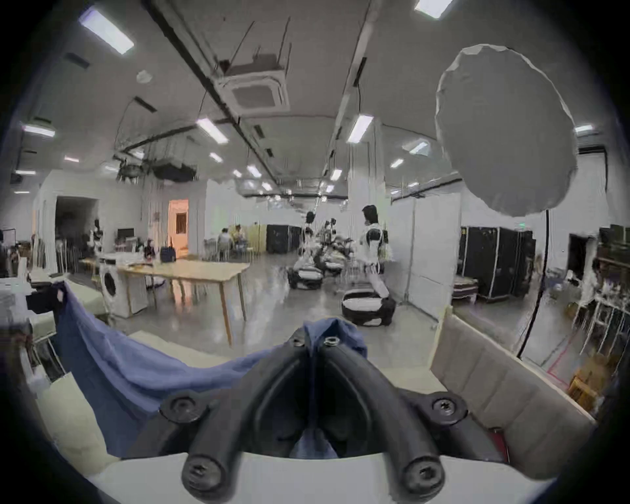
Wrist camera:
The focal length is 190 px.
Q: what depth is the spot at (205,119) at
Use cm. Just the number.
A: 271.5
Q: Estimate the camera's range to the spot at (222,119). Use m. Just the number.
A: 3.194
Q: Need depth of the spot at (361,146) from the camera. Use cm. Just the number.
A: 534.2
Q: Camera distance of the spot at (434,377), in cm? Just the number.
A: 71.6
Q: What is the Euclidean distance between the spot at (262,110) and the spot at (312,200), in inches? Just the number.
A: 225.4
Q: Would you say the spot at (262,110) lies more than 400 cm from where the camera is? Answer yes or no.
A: No.
